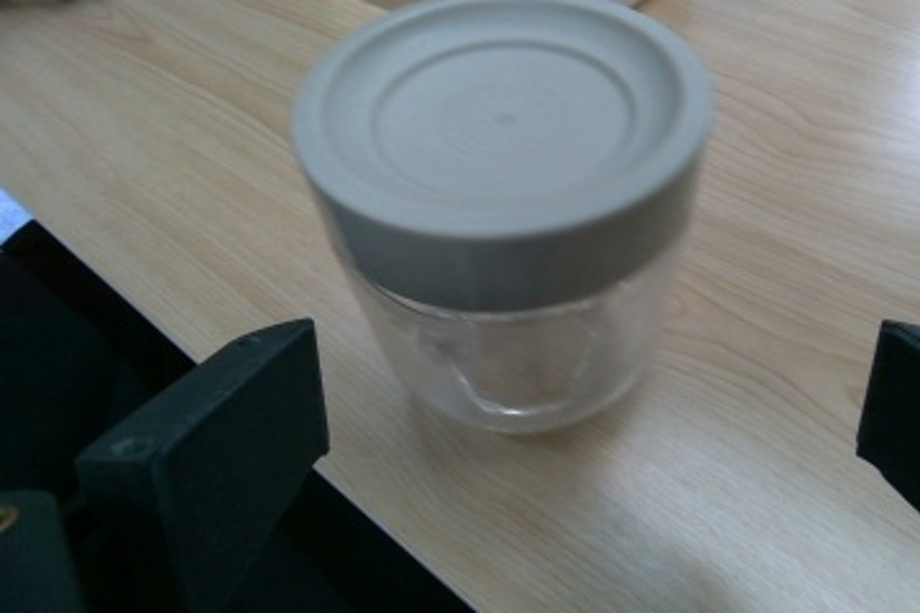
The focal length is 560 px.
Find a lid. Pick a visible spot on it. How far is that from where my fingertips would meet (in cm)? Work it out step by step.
Where the fingertips would meet: pixel (584, 338), depth ≈ 11.2 cm
Lid: pixel (502, 118), depth ≈ 10.9 cm
Ahead = object depth - fingertip depth = 10.9 - 11.2 = -0.3 cm
Right of the fingertips ≈ -1.6 cm
Down from the fingertips ≈ -4.3 cm
Total distance = sqrt(ahead^2 + right^2 + down^2) = sqrt((-0.3)^2 + (-1.6)^2 + (-4.3)^2) = 4.6 cm
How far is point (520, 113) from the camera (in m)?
0.11
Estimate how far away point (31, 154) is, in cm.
23.8
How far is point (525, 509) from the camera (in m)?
0.14
